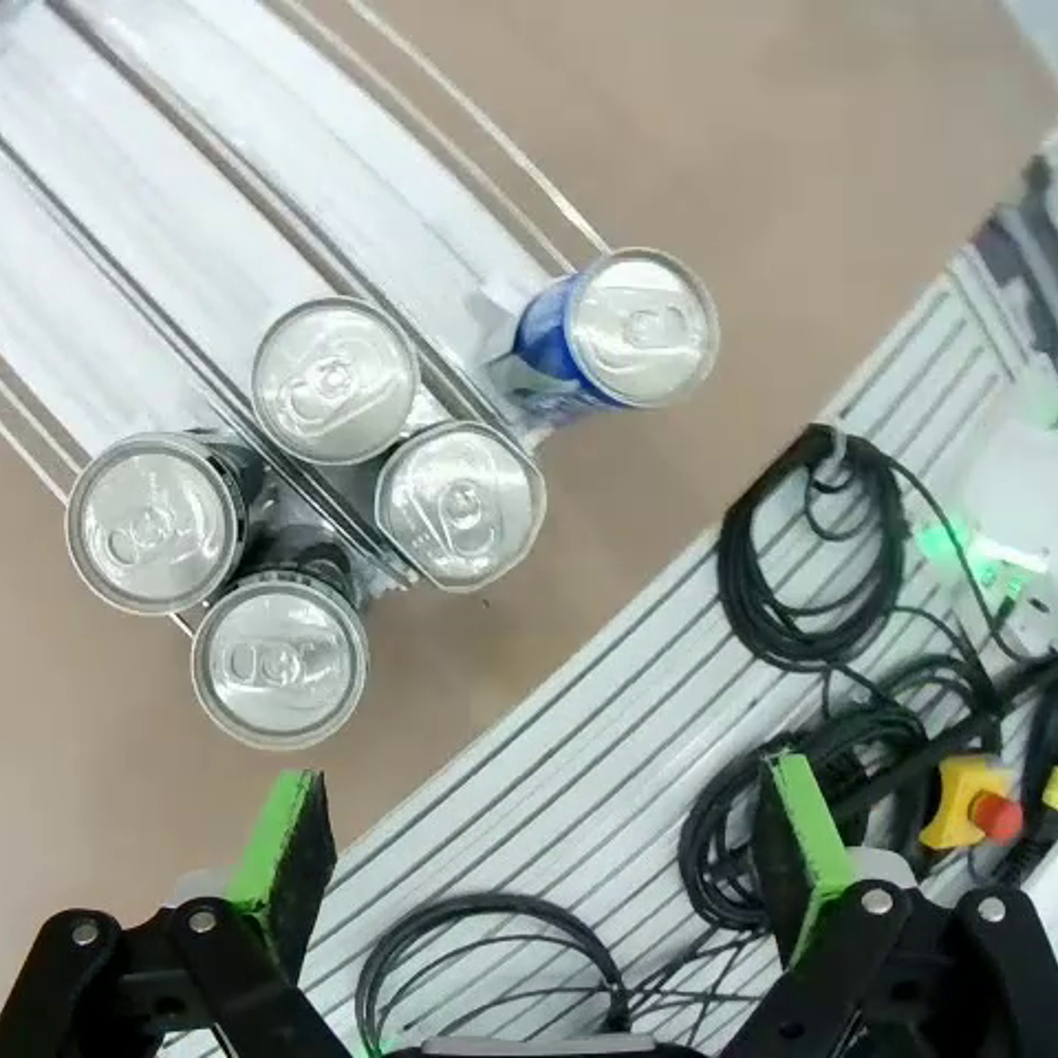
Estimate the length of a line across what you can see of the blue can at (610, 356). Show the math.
Actual size ≈ 4.6 cm
Edge pixels: (570, 276), (635, 406)
Apparent size = √((635 - 570)² + (406 - 276)²) = 145 px
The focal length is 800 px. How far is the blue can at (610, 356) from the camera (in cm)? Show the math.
Distance from the camera = focal length · actual size / apparent size = 800 · 4.6 / 145 = 25.4 cm
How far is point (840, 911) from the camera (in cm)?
8.5
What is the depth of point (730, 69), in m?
0.37
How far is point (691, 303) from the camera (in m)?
0.24
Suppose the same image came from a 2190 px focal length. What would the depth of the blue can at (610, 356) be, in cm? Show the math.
Distance from the camera = focal length · actual size / apparent size = 2190 · 4.6 / 145 = 69.5 cm
